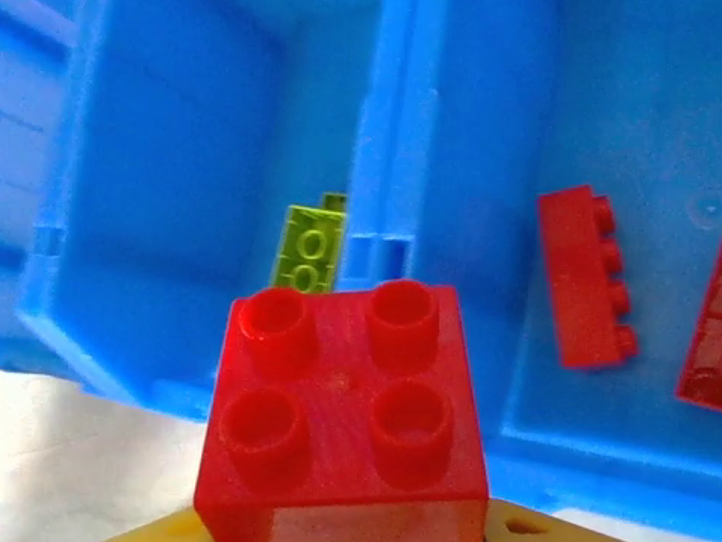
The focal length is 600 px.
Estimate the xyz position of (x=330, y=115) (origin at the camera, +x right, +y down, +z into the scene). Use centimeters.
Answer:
(-1.6, -8.1, 31.9)

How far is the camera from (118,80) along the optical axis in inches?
9.78

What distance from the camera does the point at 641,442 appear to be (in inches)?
8.49

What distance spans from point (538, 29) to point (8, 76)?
0.305 meters

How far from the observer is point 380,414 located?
0.068m

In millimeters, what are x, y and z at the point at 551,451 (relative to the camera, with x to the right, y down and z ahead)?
(68, 65, 210)

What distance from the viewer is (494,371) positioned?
8.58 inches

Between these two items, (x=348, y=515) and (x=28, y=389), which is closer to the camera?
(x=348, y=515)

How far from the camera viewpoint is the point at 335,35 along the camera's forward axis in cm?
32.6

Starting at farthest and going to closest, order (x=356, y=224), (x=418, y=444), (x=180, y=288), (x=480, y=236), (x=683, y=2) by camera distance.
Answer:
(x=180, y=288) > (x=683, y=2) > (x=480, y=236) > (x=356, y=224) > (x=418, y=444)

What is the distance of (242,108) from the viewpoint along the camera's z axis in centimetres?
31.1

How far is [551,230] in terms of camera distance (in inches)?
8.59

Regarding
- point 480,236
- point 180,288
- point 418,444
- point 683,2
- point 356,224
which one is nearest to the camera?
point 418,444

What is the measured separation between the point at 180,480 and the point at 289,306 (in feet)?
0.933

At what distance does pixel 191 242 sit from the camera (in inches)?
11.32

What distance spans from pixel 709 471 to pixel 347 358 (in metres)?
0.183

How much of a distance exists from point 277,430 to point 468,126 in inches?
5.24

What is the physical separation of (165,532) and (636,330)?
198 millimetres

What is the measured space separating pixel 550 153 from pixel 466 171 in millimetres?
90

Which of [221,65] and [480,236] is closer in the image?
[480,236]

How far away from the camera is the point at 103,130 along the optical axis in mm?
244

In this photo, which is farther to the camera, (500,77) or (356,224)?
(500,77)

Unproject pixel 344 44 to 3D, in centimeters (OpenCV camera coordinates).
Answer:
(-0.9, -12.0, 32.2)
